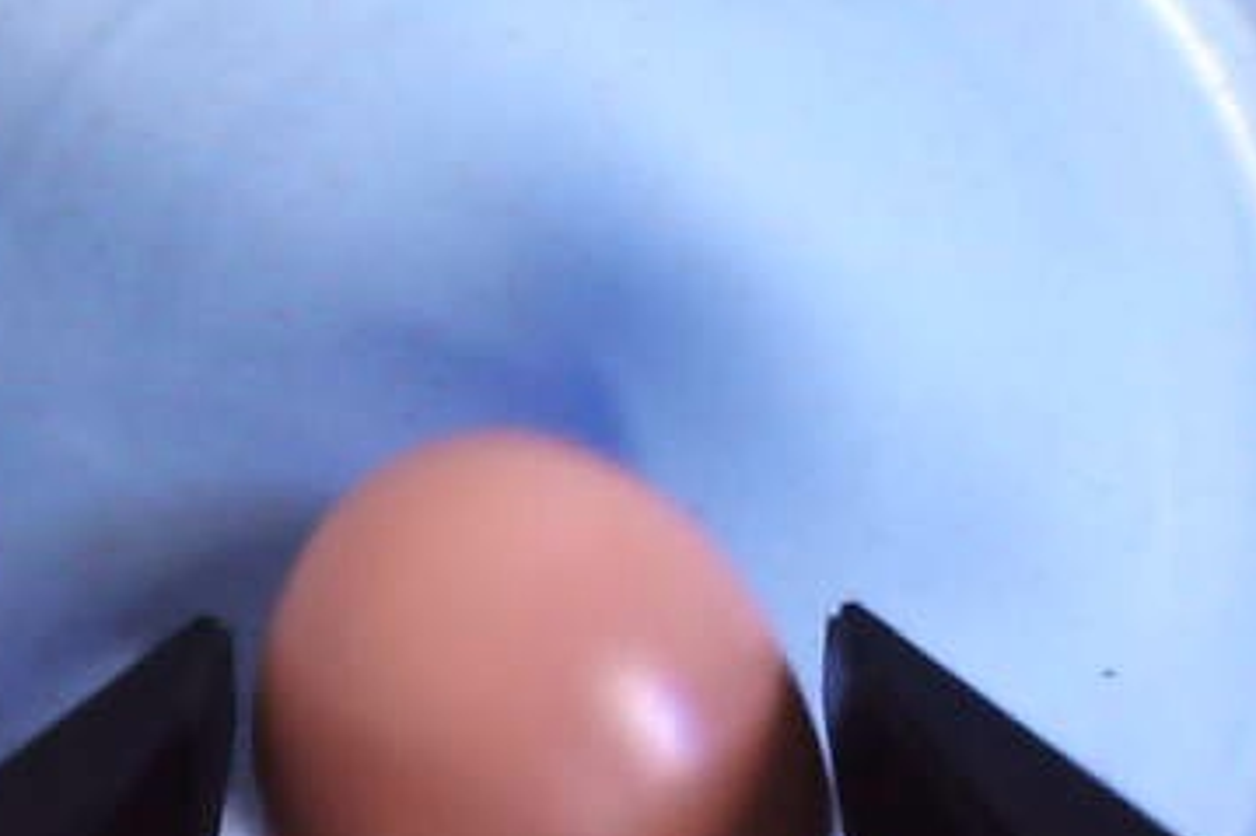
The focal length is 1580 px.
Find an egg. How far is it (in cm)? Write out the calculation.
Pixel: (551, 813)
Endpoints: (260, 771), (823, 771)
Apparent span = 823 - 260 = 563 px
True span ≈ 4.2 cm
Distance from the camera = focal length · true span / apparent span = 1580 · 4.2 / 563 = 11.8 cm
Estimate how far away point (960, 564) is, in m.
0.17
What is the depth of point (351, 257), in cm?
16.4
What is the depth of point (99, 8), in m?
0.15
